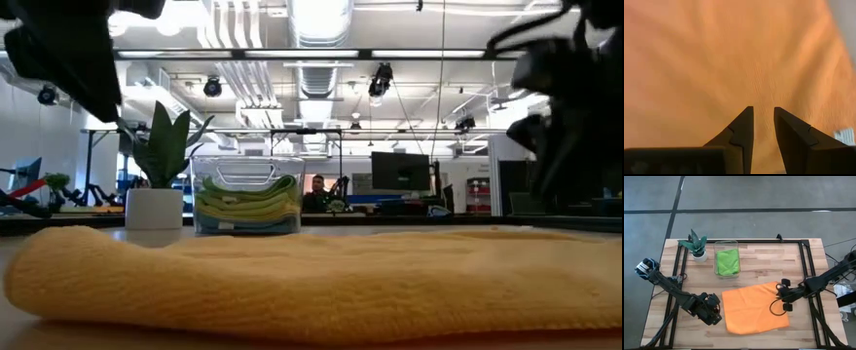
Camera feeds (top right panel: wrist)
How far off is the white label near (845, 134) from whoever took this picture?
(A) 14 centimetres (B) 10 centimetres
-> A
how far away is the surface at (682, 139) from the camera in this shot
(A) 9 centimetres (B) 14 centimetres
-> B
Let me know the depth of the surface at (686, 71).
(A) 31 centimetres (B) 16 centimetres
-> B
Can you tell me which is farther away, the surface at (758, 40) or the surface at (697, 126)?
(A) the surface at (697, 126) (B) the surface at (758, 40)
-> B
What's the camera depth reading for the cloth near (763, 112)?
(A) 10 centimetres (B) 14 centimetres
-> B
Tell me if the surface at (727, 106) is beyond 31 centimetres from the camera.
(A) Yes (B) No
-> B
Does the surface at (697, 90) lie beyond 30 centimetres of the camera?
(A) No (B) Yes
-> A
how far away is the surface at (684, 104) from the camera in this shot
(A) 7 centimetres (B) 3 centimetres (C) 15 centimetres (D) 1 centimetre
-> C
